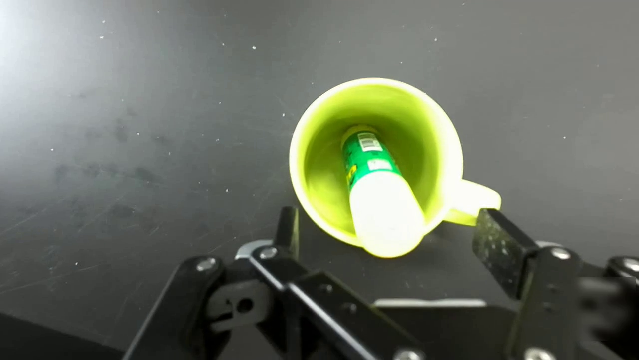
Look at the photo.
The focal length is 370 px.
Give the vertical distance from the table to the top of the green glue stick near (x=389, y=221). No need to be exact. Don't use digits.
four inches

